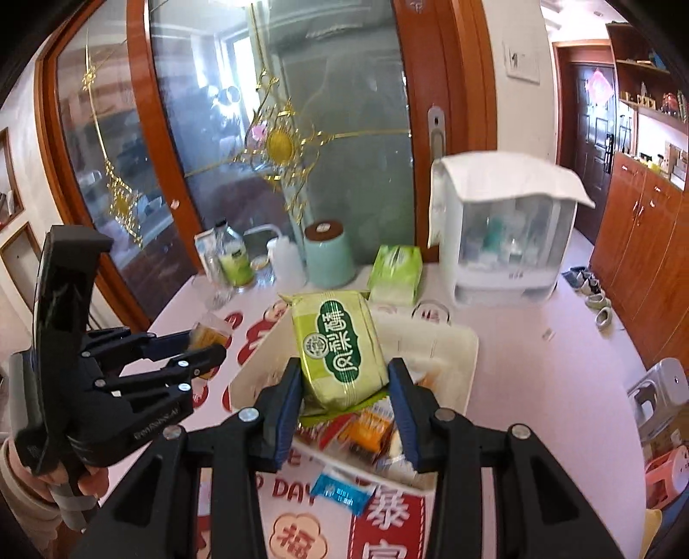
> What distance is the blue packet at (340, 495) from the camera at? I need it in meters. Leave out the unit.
0.269
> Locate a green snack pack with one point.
(340, 353)
